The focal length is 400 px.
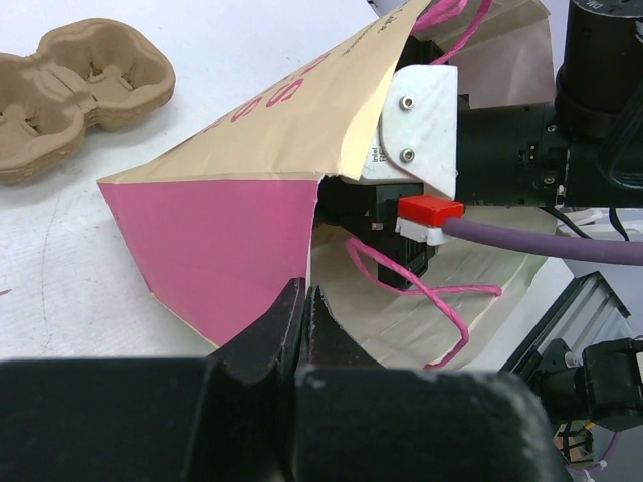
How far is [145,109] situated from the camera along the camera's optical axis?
0.383 metres

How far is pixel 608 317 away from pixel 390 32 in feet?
2.438

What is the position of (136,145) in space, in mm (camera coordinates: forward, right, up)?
(420, -196, 108)

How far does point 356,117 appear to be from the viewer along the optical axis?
136 millimetres

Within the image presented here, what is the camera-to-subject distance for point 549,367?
551mm

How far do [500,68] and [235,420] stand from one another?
0.259m

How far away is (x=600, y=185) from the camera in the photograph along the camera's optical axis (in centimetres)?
19.0

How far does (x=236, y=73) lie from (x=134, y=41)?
15.0 cm

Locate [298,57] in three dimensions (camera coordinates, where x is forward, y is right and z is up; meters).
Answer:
(0.600, -0.031, 0.287)

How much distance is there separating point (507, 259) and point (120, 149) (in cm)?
38.2

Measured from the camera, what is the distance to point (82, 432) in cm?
3.0

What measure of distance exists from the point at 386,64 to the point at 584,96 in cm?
9.9

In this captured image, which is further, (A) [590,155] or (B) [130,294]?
(B) [130,294]

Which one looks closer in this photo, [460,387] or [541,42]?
[460,387]

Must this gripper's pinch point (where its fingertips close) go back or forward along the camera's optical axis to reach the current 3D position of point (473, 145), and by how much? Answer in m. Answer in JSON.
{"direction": "forward", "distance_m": 0.057}

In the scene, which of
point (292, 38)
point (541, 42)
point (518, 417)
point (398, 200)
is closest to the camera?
point (518, 417)

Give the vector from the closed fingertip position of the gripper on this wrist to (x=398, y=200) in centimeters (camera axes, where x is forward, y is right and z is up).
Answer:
(1.7, 3.8, 3.6)

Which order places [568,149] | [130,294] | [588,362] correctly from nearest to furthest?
1. [568,149]
2. [130,294]
3. [588,362]

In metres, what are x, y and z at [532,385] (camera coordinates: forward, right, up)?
(0.522, 0.285, -0.186)

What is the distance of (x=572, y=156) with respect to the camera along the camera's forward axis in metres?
0.190

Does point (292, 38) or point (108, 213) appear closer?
point (108, 213)

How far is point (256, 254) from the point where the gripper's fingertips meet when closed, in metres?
0.025

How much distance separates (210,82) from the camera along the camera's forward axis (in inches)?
19.78

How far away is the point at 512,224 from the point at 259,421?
0.233 metres

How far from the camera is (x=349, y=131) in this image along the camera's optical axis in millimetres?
134

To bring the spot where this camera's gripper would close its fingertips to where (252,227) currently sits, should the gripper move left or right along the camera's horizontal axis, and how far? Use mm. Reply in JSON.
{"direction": "left", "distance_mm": 21}

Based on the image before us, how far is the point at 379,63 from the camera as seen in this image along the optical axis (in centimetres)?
14.5
